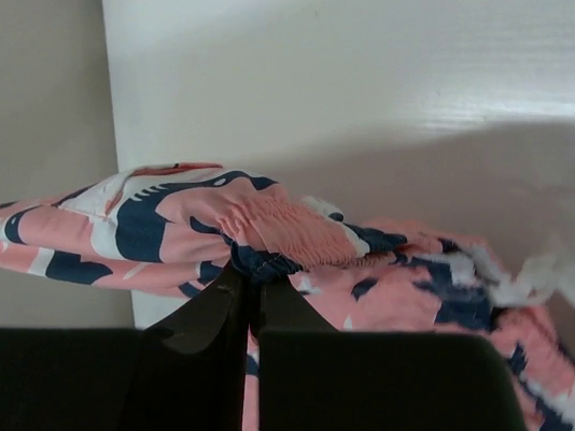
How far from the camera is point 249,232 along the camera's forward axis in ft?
0.416

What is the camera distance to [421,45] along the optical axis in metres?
0.230

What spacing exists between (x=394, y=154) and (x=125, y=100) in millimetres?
482

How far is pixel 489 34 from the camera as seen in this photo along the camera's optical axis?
0.202m

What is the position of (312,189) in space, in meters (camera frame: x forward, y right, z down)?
(0.323, 0.019, -0.020)

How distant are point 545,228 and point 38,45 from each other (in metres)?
0.723

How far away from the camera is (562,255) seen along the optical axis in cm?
19.7

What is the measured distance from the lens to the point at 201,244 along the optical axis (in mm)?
145

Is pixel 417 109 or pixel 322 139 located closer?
pixel 417 109

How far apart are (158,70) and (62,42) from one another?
0.911ft

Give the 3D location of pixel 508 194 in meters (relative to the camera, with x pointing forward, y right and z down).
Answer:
(0.210, 0.109, -0.011)

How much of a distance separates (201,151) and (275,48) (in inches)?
6.34

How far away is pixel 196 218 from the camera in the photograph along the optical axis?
143 millimetres

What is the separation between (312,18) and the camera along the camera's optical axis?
0.947ft

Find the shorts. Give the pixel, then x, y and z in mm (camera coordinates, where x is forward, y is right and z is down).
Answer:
(277,219), at (132, -3, 1)

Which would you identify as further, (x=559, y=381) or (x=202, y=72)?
(x=202, y=72)

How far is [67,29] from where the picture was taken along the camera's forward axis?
654 millimetres

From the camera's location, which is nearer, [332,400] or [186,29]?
[332,400]
